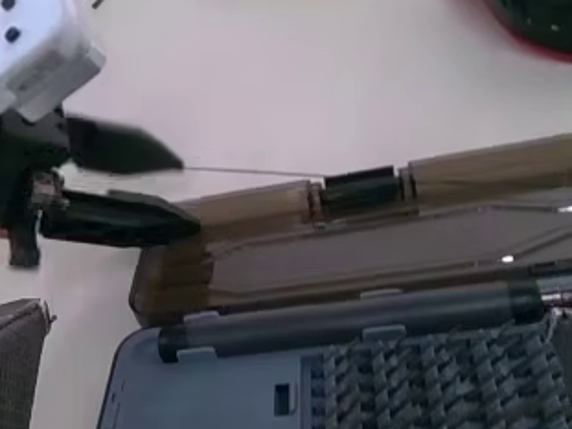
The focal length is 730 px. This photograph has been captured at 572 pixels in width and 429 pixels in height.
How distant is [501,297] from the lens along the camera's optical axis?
0.268m

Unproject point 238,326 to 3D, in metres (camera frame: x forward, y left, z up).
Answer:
(0.285, 0.019, -0.044)

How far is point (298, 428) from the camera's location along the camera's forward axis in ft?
0.795

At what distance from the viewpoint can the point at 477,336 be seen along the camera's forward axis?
0.257m

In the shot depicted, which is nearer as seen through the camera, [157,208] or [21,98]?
[21,98]

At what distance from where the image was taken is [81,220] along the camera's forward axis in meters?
0.311

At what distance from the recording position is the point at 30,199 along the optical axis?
0.964 feet

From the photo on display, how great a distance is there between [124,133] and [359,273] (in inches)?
5.53

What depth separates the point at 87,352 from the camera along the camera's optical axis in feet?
1.015

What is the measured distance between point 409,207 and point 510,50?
17.3cm

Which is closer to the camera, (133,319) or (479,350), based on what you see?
(479,350)

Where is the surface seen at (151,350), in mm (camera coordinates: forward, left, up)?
(286, 54, -55)

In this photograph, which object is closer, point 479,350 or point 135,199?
point 479,350

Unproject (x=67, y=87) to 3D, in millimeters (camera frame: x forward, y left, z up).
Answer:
(276, 84, 49)

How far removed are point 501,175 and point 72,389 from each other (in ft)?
0.675

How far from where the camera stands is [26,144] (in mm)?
284

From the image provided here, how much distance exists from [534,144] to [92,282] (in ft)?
0.696

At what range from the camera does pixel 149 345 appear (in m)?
0.288

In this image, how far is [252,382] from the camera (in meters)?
0.263

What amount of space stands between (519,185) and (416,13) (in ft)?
0.761

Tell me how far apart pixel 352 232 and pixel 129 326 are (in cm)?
10.7
